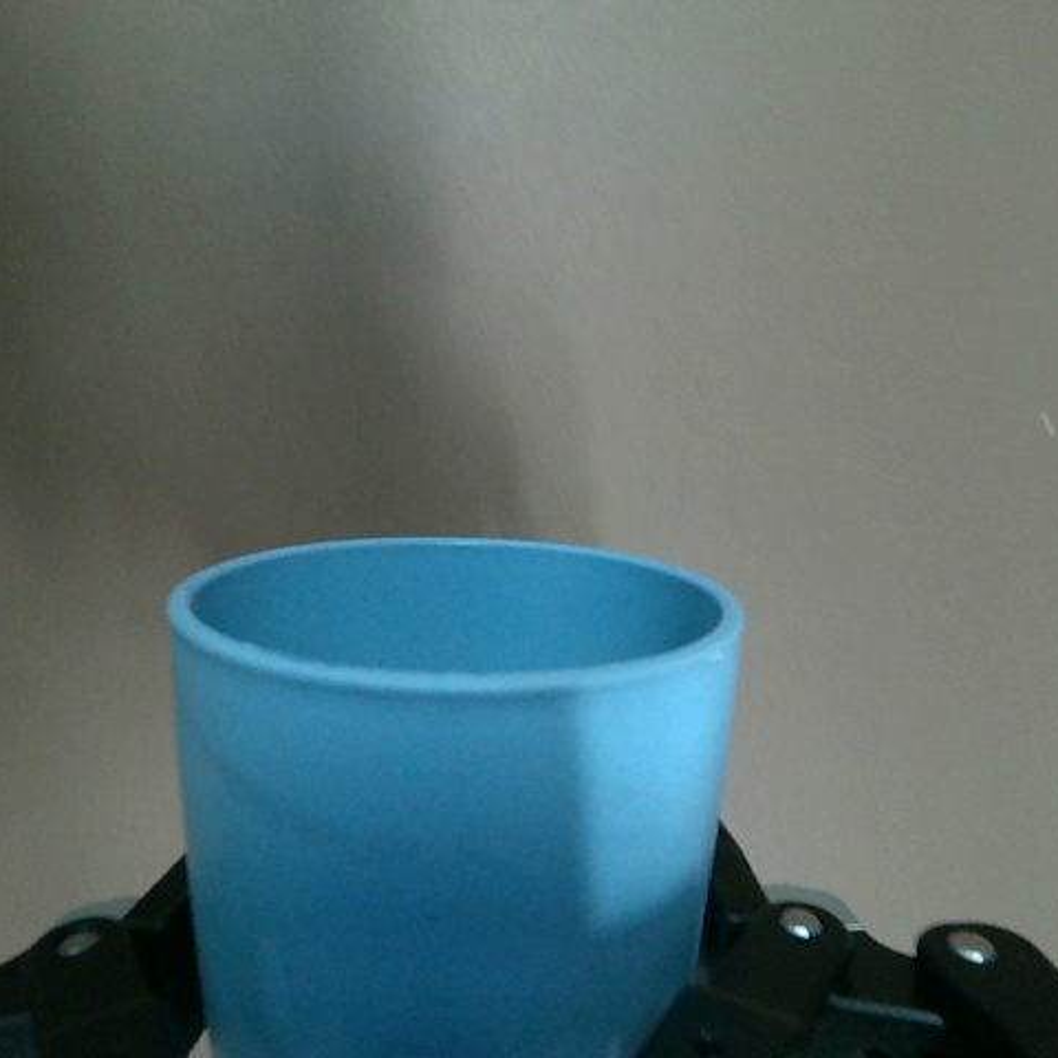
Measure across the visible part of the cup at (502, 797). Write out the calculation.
Real size ≈ 7.1 cm
Opposite edges: (184, 797), (719, 797)
Apparent size = 719 − 184 = 535 px
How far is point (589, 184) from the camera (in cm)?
22.6
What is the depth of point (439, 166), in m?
0.223
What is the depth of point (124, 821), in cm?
21.4
